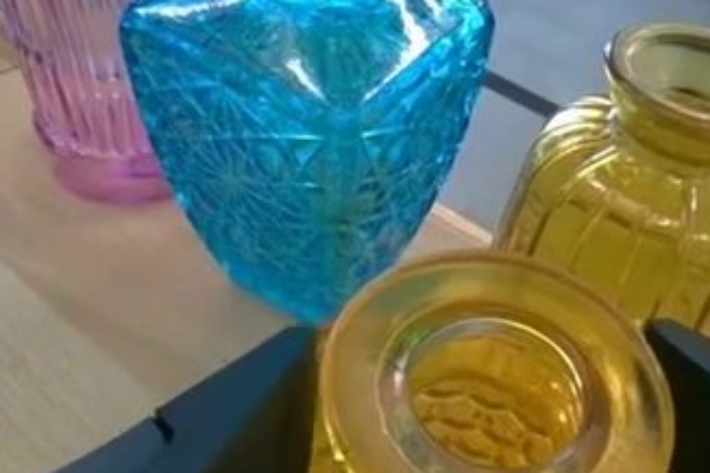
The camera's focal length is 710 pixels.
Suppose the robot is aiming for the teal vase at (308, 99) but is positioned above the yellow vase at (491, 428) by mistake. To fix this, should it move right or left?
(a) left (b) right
a

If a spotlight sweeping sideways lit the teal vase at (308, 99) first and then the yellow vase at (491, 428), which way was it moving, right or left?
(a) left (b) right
b

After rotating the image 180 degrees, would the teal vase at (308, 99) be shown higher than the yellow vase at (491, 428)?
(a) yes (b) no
b

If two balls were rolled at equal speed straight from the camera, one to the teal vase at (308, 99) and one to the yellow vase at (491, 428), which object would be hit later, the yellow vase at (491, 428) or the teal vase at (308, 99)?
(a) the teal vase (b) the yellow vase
a

